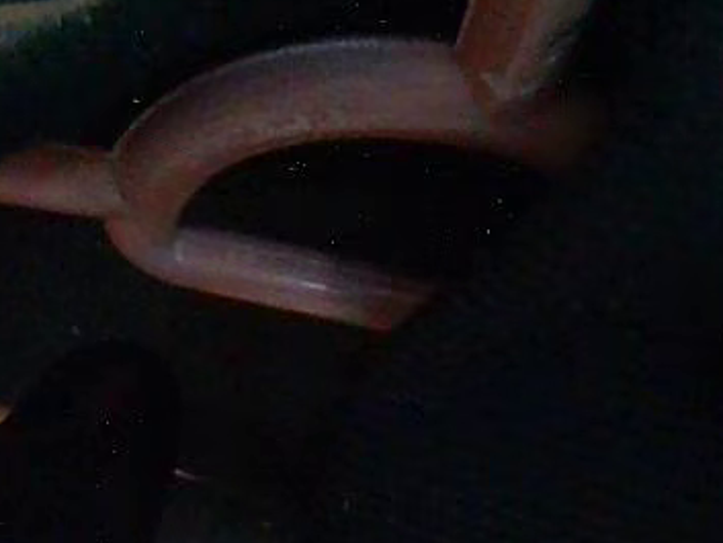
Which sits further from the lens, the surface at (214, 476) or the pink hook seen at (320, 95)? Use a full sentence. From the camera's viewpoint, the farther of the pink hook seen at (320, 95) and the surface at (214, 476) is the surface at (214, 476).
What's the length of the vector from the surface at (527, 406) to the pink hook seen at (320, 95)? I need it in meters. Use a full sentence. Going straight from the surface at (527, 406) to the pink hook seen at (320, 95) covers 0.030 meters.
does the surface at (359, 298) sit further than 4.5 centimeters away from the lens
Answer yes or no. yes
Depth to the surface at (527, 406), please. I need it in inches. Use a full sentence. The camera sees the surface at (527, 406) at a depth of 2.6 inches.
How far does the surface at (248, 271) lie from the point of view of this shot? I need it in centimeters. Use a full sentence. The z-distance from the camera to the surface at (248, 271) is 7.9 centimeters.
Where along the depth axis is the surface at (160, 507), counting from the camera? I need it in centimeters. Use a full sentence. Measured from the camera, the surface at (160, 507) is 9.6 centimeters away.
